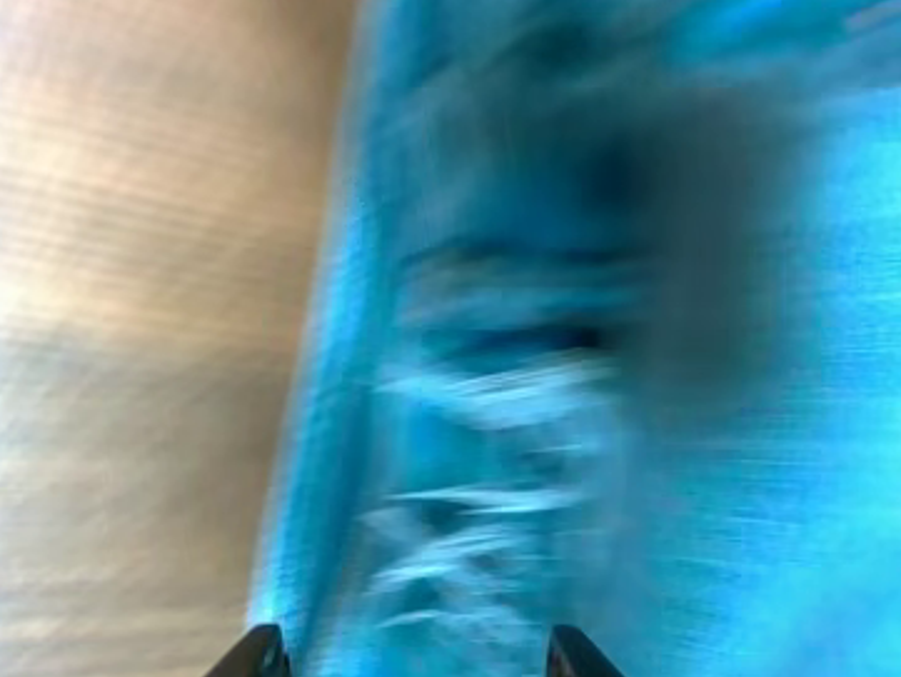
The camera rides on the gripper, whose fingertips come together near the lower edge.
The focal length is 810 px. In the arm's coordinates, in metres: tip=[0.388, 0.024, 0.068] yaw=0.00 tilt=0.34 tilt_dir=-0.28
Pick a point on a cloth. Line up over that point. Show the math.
Cloth: at (762, 331)
Where the gripper would land: (287, 345)
Gap right in the picture ≈ 0.109 m
Gap up in the picture ≈ -0.010 m
Picture right, in the arm's axes = (cos(yaw), sin(yaw)) = (cos(0.00), sin(0.00)) = (1.000, 0.000)
Picture up, in the arm's axes = (-sin(yaw), cos(yaw)) = (0.000, 1.000)
Move = gap right · picture right + gap up · picture up = 0.109 · (1.000, 0.000) + (-0.010) · (0.000, 1.000) = (0.109, -0.010) m
Target = tip + move = (0.388, 0.024) + (0.109, -0.010) = (0.497, 0.014) m
Distance to move = √(0.109² + (-0.010)²) = 0.109 m
Lined up to begin with (within 0.02 m)? 0.109 ≥ 0.02, so no
